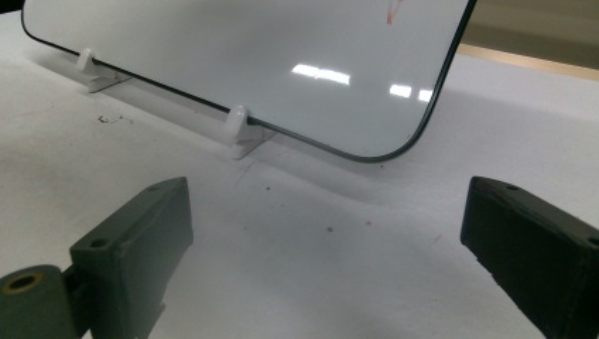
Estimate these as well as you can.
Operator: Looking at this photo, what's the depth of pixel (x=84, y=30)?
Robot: About 26.5 cm from the camera.
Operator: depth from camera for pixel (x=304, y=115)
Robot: Pixel (x=304, y=115) sits about 18.0 cm away.
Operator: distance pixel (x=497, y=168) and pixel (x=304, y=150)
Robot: About 13.1 cm.
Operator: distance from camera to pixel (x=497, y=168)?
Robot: It's 20.4 cm away.
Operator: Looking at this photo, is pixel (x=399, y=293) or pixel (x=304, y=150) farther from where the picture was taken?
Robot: Pixel (x=304, y=150) is farther.
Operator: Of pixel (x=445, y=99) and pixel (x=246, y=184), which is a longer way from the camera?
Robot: That would be pixel (x=445, y=99).
